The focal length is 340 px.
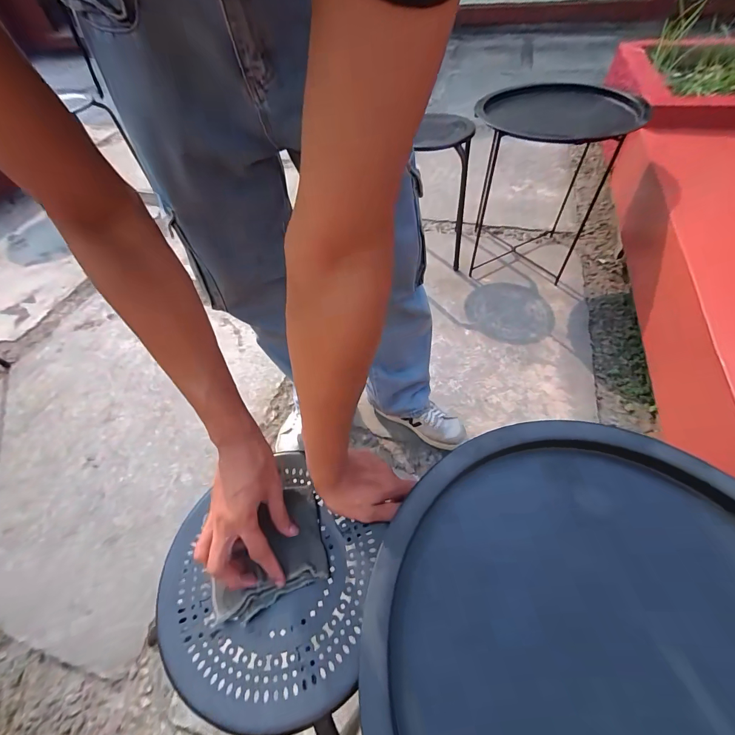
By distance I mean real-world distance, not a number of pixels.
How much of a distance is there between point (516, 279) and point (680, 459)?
41.56 inches

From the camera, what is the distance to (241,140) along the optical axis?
1.550 feet

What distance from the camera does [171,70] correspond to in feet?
1.35

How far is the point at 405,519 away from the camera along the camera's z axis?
0.37 metres

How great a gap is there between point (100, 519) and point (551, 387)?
51.39 inches

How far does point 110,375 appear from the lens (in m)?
1.18

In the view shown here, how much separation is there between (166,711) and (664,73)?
8.328ft

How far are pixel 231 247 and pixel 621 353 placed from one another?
3.822ft

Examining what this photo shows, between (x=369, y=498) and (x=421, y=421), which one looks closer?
(x=369, y=498)

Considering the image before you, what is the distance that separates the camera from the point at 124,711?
2.228 feet

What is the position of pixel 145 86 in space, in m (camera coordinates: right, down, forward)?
(-0.270, -0.342, 0.418)

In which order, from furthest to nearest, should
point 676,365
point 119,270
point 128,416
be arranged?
point 128,416, point 676,365, point 119,270

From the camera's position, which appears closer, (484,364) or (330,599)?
(330,599)

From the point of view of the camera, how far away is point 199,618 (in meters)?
0.39

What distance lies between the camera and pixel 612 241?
1.43 m

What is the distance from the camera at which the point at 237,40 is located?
384mm

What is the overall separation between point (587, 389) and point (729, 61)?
1486 mm

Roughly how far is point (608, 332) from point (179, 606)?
4.390 feet

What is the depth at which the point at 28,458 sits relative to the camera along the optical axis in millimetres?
1003

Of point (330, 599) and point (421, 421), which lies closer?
point (330, 599)

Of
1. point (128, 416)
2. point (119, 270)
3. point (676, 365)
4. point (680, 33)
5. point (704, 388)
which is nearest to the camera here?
point (119, 270)

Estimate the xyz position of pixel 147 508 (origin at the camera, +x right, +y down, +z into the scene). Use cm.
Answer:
(-58.1, 37.3, 90.7)

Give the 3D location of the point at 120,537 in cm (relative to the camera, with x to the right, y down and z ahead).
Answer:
(-63.0, 43.4, 87.4)
